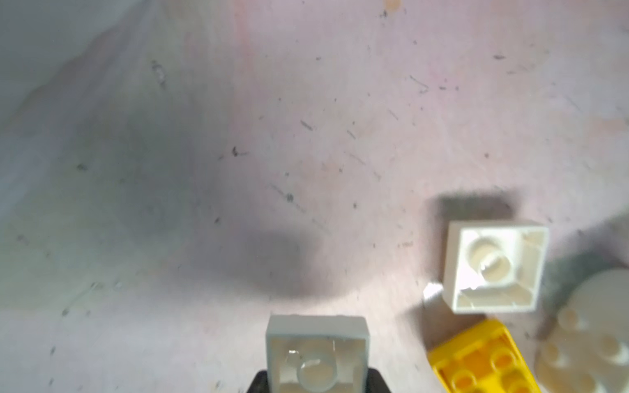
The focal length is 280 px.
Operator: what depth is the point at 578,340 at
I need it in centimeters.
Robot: 10.7 centimeters
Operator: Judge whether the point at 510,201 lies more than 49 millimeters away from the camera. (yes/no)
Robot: yes
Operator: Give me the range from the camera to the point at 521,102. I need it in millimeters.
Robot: 104 millimeters
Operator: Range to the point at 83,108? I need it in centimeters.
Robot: 10.7 centimeters
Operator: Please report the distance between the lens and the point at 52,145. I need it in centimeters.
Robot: 11.0 centimeters
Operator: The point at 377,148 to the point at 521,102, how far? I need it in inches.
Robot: 2.1 inches
